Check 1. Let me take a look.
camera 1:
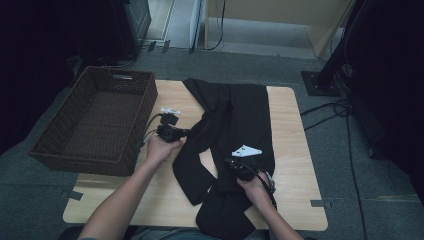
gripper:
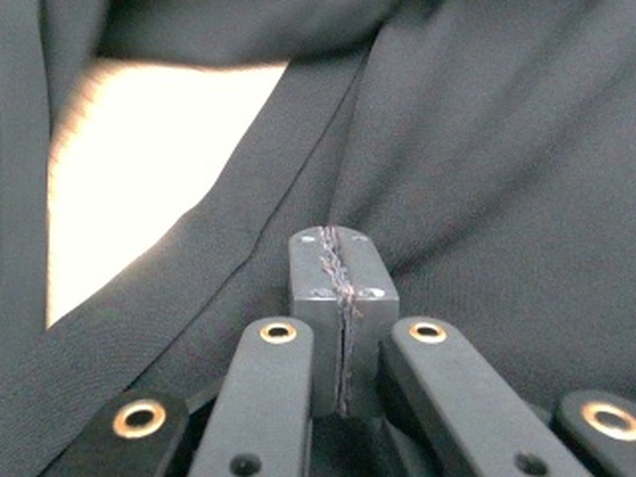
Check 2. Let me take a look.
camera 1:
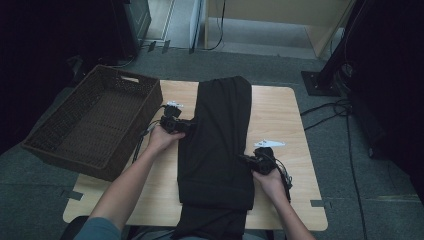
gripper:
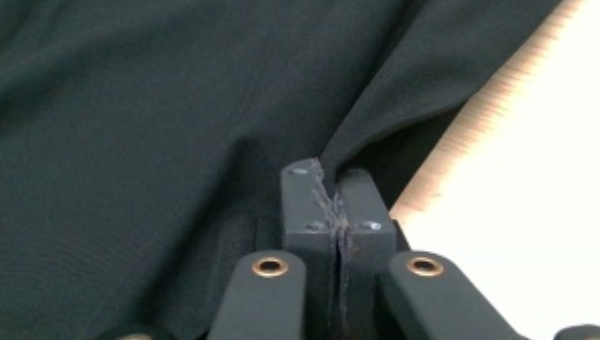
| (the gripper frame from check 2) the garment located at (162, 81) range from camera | 19 centimeters |
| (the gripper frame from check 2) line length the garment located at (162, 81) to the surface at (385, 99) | 11 centimeters |
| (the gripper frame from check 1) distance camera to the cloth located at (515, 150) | 17 centimeters |
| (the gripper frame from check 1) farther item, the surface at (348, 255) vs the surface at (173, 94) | the surface at (173, 94) |
